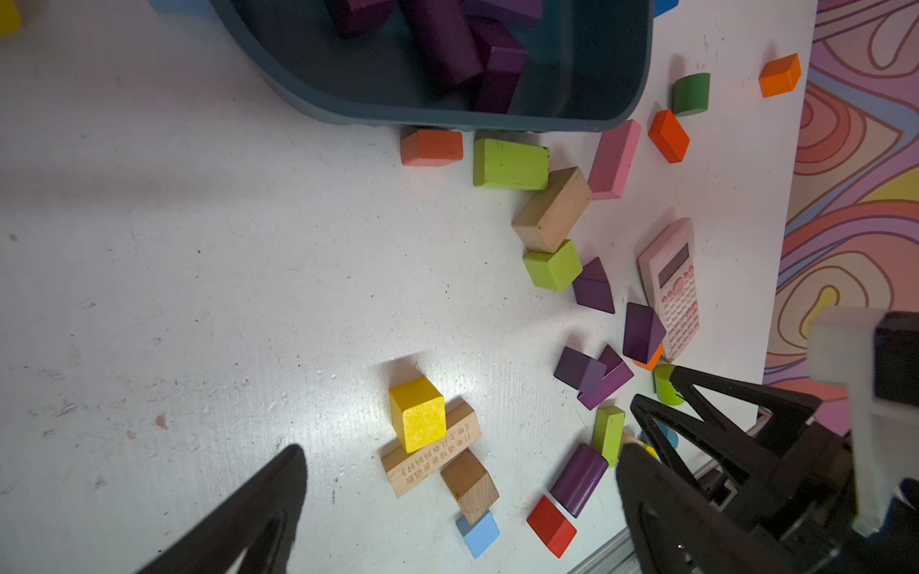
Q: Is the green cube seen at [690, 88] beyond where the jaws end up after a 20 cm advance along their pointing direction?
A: yep
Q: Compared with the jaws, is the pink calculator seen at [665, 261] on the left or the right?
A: right
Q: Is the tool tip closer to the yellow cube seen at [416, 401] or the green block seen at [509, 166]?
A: the yellow cube
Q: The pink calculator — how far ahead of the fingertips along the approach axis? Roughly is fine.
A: 25 cm
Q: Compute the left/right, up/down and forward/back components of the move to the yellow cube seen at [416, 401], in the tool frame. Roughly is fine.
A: 3 cm left, 7 cm down, 9 cm forward
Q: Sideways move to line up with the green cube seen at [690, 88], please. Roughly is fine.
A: 23 cm right
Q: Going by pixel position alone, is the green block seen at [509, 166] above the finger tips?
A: yep
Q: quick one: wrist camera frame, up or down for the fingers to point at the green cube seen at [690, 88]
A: up
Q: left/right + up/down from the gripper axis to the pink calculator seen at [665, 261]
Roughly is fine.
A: 22 cm right, 5 cm down
